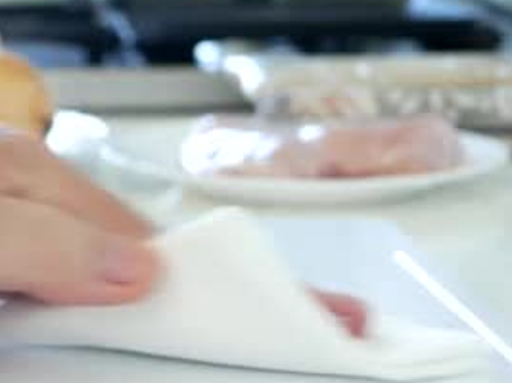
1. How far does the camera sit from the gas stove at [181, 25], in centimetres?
Its depth is about 183.2cm.
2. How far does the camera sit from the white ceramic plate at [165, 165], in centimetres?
Its depth is about 143.1cm.
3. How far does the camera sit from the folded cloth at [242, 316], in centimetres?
Its depth is about 100.5cm.
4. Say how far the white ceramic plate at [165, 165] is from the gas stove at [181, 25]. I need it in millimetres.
The distance is about 418mm.
